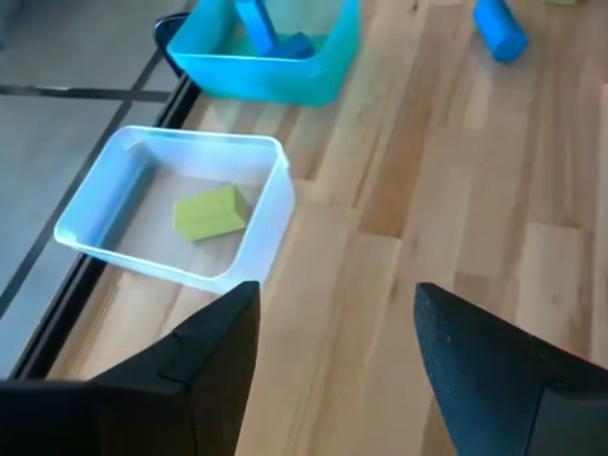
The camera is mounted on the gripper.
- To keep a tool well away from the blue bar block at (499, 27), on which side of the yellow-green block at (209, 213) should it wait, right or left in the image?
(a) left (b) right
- a
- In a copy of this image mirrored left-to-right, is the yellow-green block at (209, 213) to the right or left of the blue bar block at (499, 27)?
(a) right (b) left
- a
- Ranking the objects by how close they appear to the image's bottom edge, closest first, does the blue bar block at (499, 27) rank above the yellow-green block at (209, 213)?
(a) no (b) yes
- a
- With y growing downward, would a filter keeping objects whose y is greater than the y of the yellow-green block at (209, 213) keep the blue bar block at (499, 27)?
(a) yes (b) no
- b
